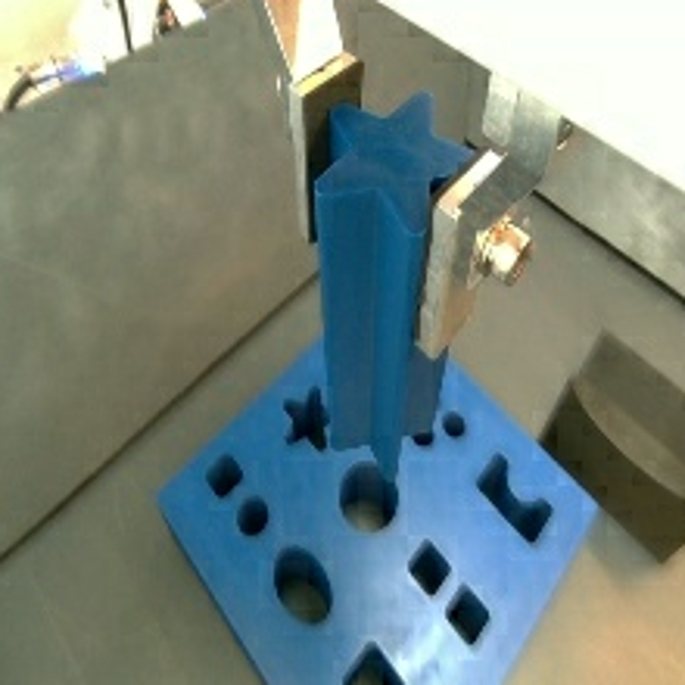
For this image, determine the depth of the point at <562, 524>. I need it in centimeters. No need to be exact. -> ~35 cm
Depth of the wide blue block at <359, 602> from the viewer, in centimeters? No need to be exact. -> ~32 cm
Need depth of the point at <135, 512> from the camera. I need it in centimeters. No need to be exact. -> ~40 cm
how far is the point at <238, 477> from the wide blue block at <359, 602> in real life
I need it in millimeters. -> ~122 mm
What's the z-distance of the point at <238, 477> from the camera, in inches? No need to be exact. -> ~15 in
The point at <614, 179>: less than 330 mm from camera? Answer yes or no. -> no
